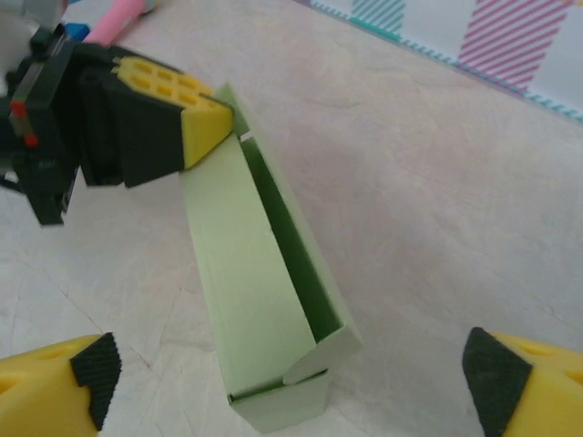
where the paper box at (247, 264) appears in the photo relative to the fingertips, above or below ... above
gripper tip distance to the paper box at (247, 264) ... 7.5 centimetres
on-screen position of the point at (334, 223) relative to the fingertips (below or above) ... above
